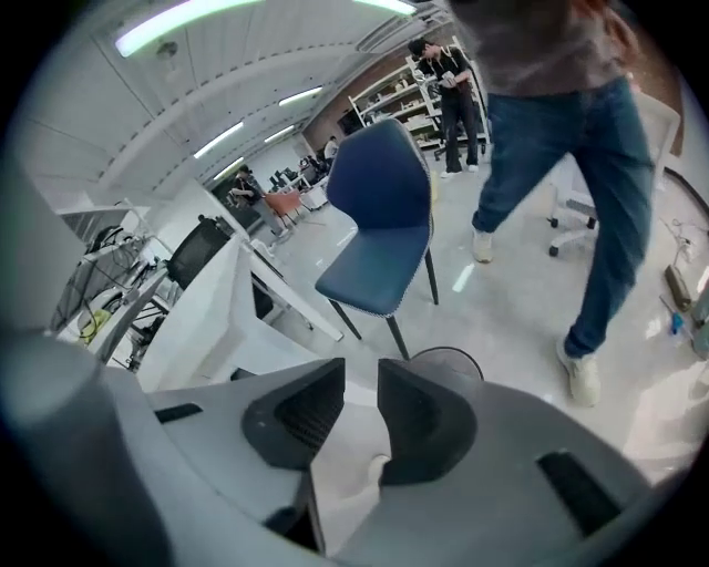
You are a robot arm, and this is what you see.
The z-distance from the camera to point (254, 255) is 54.6 cm.
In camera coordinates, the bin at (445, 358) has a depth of 44.8 cm.
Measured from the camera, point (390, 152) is 46.3 cm away.
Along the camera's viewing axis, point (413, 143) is 39.7 cm out.
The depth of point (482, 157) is 168.9 cm.
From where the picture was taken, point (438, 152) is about 244.3 cm away.
